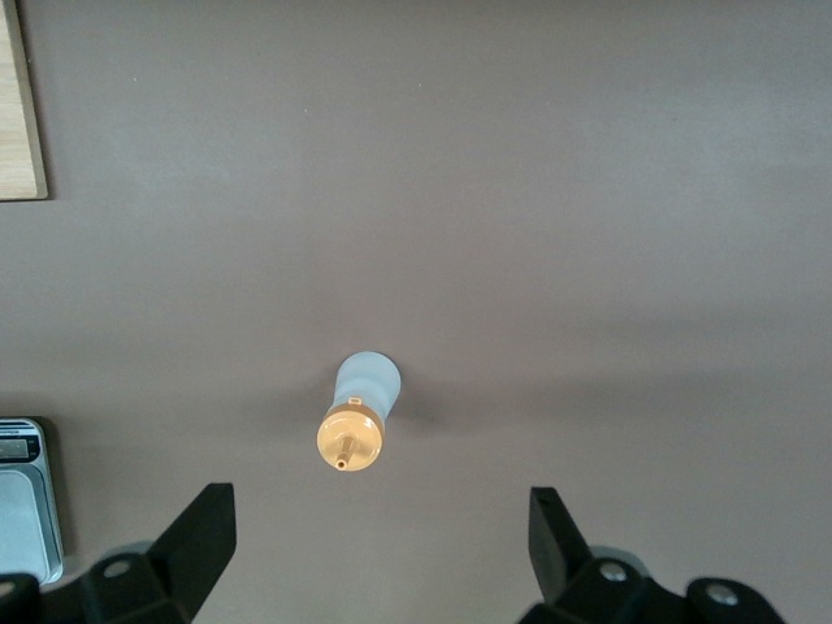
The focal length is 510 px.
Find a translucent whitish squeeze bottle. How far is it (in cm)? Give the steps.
Position in the image: (368, 384)
Endpoints: (333, 403), (385, 420)
Apparent size = √((385 - 333)² + (420 - 403)²) = 55 px
Real size ≈ 4.6 cm
Distance from the camera = focal length · real size / apparent size = 510 · 4.6 / 55 = 42.7 cm
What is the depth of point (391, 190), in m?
0.52
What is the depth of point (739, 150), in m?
0.51
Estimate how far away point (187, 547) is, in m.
0.12
